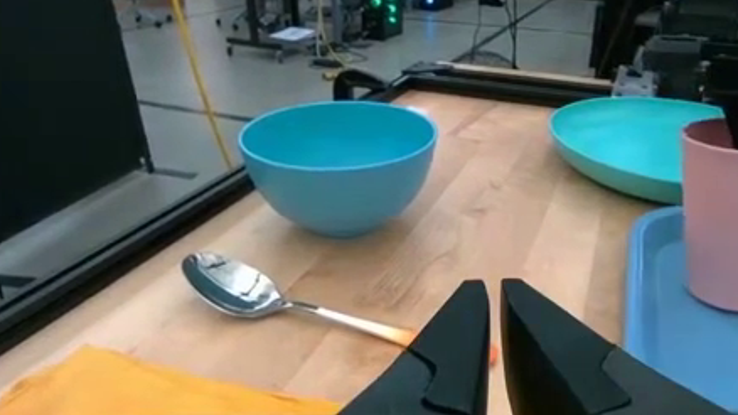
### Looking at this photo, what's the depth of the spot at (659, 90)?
70.0 cm from the camera.

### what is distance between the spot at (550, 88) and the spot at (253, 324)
About 60.2 cm, straight-line.

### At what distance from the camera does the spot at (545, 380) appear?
Close to 7.3 cm.

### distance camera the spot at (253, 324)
The camera is 35.4 cm from the spot at (253, 324).

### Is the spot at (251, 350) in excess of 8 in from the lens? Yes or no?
yes

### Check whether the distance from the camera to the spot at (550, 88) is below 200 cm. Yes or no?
yes

